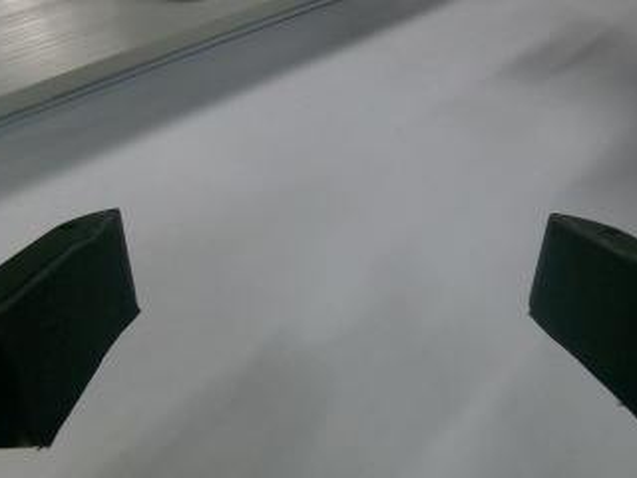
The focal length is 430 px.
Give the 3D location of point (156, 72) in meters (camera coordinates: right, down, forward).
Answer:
(-0.087, -0.089, 0.228)

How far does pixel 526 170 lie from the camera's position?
0.688ft

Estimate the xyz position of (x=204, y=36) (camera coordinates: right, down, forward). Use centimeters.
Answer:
(-6.3, -11.1, 23.5)

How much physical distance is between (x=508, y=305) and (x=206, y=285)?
112 mm

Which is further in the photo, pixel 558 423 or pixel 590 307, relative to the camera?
pixel 558 423

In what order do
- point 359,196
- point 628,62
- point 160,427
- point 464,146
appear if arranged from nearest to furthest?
point 160,427 < point 359,196 < point 464,146 < point 628,62

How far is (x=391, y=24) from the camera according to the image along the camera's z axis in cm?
28.3

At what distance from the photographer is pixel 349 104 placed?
22.8 centimetres

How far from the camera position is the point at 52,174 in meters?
0.180

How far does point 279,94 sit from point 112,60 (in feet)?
0.276

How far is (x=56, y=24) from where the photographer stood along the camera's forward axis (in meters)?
0.221

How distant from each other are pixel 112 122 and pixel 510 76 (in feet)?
0.732

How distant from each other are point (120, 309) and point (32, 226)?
0.112 meters

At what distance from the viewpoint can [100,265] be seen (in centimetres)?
7.5

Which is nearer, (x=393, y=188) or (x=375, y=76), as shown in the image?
(x=393, y=188)

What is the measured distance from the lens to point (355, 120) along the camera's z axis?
0.722 ft

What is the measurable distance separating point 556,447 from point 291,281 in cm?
9.9

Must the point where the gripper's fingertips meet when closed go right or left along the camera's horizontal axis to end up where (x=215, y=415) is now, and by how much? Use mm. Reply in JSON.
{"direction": "left", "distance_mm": 37}

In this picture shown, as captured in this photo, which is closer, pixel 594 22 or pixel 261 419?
pixel 261 419

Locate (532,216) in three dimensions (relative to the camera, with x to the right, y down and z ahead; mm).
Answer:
(94, -10, 192)

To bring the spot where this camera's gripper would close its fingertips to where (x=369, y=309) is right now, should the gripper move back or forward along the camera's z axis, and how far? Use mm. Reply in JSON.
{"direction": "forward", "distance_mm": 44}

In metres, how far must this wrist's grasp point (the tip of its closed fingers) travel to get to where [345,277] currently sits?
0.053

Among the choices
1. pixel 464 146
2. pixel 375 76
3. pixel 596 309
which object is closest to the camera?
pixel 596 309

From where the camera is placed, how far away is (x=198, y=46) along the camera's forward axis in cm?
23.9

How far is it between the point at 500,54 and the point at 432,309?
0.638ft

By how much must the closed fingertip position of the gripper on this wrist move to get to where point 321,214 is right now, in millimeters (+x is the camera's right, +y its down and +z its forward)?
(-5, -12, 69)

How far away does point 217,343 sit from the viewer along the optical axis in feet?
0.469
